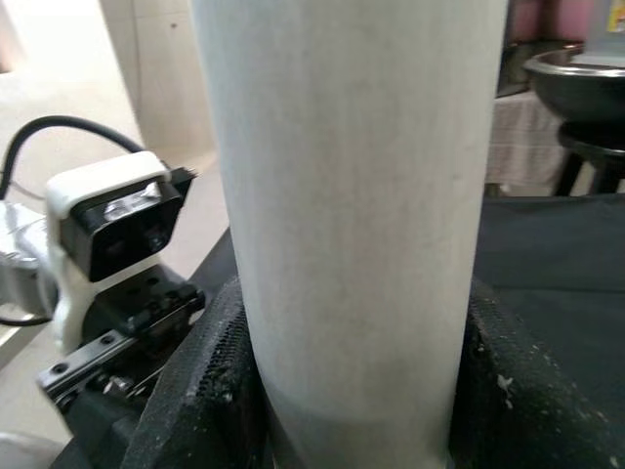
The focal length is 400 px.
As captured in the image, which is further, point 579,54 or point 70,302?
point 579,54

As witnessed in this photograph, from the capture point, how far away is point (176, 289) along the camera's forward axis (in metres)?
0.19

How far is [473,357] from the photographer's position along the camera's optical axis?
0.209 feet

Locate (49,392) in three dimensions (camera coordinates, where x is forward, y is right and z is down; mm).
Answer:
(152, -104, 63)

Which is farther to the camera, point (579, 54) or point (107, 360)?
point (579, 54)

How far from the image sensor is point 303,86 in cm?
4.8

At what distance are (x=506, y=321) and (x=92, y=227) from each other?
13.9 centimetres

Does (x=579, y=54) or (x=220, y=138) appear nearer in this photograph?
(x=220, y=138)

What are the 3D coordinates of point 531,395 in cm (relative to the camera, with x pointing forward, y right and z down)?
(5.5, 3.0, 2.3)

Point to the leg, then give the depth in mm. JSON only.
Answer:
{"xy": [352, 215], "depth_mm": 51}

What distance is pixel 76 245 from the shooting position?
15.4 centimetres

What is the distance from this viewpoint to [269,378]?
0.205 ft

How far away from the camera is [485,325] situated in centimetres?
6.5

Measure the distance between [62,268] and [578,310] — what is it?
1.012 ft

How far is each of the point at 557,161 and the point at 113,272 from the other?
0.93 meters

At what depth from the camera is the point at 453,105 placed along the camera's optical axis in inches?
2.06

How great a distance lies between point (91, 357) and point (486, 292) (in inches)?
6.27

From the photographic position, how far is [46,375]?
0.517 ft
